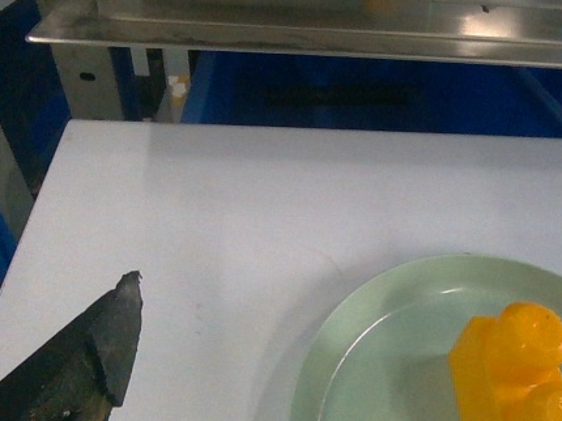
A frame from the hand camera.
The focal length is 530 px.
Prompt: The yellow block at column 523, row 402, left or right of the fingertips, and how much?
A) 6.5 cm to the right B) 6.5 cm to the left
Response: A

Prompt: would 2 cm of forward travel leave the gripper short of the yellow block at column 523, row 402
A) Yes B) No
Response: A

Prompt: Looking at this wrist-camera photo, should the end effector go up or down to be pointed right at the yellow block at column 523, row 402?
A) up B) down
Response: B

